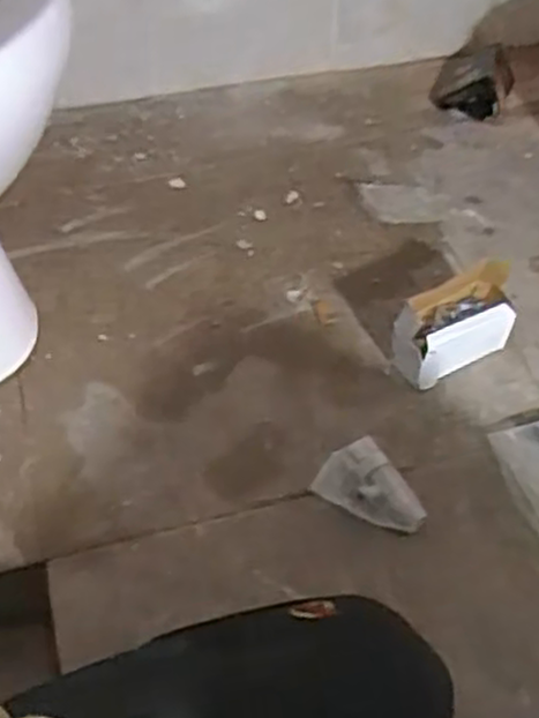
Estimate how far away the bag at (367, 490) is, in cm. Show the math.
Opposite edges: (327, 459), (426, 517)
True size ~ 10.2 cm
Apparent size = sqrt((426 - 327)**2 + (517 - 459)**2) = 115 px
Focal length ~ 900 px
Distance = focal length * true size / apparent size = 900 * 10.2 / 115 = 79.8 cm
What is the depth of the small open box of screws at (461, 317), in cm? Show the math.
Opposite edges: (393, 362), (511, 303)
True size ~ 13.1 cm
Apparent size = sqrt((511 - 393)**2 + (362 - 303)**2) = 132 px
Distance = focal length * true size / apparent size = 900 * 13.1 / 132 = 89.3 cm
